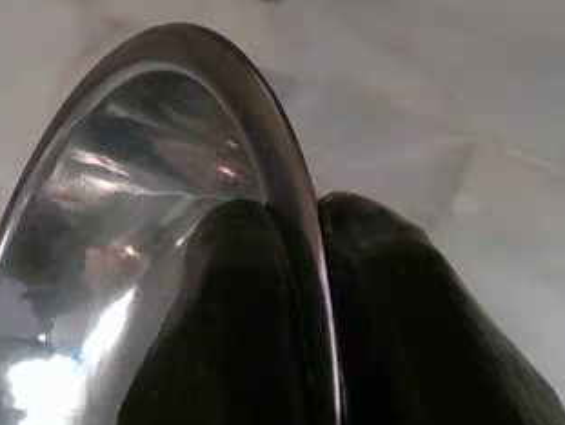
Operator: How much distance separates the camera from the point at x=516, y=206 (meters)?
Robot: I'd estimate 0.657 m.
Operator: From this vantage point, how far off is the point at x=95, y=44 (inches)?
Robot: That's 31.8 in.
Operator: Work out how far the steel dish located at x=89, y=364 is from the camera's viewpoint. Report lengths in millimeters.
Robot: Roughly 209 mm from the viewpoint.
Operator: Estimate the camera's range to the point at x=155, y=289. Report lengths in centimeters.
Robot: It's about 19.5 cm away.
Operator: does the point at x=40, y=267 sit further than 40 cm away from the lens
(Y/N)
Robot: N
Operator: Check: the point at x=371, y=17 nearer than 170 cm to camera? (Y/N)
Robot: Y
